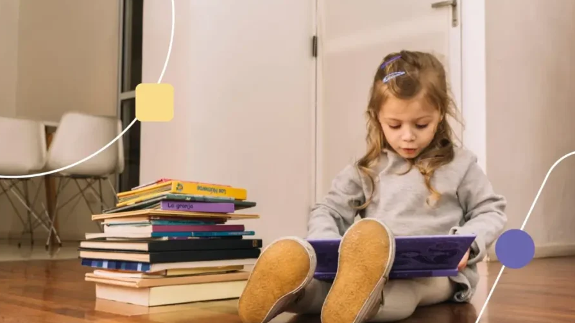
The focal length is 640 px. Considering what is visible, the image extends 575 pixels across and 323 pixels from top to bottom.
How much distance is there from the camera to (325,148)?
313 centimetres

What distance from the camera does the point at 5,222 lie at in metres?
4.97

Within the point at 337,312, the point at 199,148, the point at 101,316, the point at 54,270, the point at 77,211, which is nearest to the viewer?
the point at 337,312

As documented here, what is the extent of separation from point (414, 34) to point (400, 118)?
1.70 m

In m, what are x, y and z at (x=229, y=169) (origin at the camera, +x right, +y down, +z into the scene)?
(-0.25, 0.04, 2.79)

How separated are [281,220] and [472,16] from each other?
4.01 feet

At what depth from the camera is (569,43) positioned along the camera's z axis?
339cm

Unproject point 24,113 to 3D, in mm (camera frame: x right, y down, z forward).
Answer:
(-2116, -384, 5154)

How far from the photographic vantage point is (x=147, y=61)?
9.75 ft

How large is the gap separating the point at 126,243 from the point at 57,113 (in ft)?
12.5

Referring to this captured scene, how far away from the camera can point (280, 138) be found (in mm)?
2958

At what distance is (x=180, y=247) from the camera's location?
1.39 metres

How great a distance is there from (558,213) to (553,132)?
41 cm

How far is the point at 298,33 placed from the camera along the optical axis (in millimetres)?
3078

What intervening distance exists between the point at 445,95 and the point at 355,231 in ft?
1.34

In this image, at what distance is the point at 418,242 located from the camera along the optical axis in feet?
3.39

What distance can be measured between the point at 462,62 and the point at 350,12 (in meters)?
0.67

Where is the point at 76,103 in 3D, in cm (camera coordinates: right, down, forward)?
(-156, -43, 474)

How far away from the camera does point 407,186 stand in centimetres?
130

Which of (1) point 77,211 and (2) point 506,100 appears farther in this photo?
(1) point 77,211

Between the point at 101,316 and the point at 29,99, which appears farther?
the point at 29,99

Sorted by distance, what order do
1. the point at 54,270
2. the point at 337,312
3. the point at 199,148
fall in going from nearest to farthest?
the point at 337,312
the point at 54,270
the point at 199,148

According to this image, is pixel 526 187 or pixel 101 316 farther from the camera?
pixel 526 187
